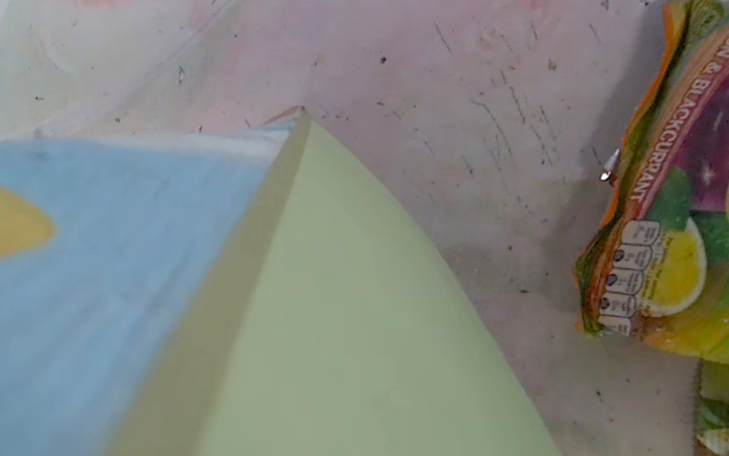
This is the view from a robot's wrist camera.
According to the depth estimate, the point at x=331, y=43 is 34.9 centimeters from the camera.
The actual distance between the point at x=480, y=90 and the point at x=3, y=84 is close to 32.0 centimeters.
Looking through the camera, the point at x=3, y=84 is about 41.8 centimeters away.
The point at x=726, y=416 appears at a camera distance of 25.1 centimeters.
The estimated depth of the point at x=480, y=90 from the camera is 31.9 centimeters.
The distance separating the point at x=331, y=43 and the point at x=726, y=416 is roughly 23.0 centimeters.
